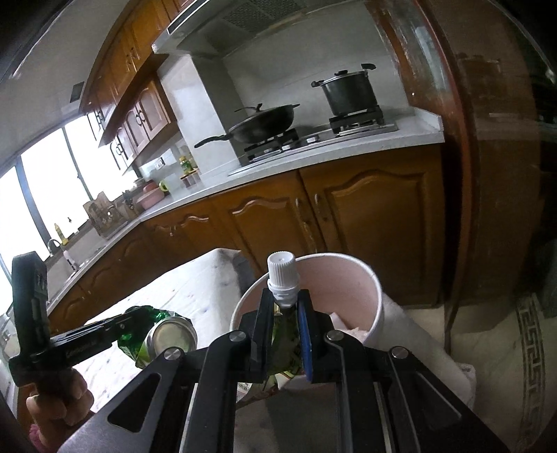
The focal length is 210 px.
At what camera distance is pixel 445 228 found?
1.826 feet

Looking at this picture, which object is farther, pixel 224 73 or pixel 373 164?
pixel 224 73

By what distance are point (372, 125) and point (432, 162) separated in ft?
0.89

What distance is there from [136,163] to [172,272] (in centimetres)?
180.0

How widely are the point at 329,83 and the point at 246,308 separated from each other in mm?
800

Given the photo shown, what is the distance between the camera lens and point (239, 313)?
11.47 inches

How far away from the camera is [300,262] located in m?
0.34

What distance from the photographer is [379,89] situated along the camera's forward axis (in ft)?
2.58

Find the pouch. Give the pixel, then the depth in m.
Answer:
[284,335], 0.108 m

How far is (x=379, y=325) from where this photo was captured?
0.647 feet

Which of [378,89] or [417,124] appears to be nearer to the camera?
[417,124]

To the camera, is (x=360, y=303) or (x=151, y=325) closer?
(x=151, y=325)

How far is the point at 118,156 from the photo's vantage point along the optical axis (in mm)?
1522

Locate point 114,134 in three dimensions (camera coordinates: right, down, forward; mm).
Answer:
(-1556, -974, 1352)

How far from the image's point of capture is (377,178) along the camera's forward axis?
57.3 cm

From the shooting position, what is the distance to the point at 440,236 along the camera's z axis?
57.7cm

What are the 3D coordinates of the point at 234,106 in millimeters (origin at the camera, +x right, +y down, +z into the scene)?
(-283, -775, 1051)

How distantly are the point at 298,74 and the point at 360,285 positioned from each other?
111.3 centimetres
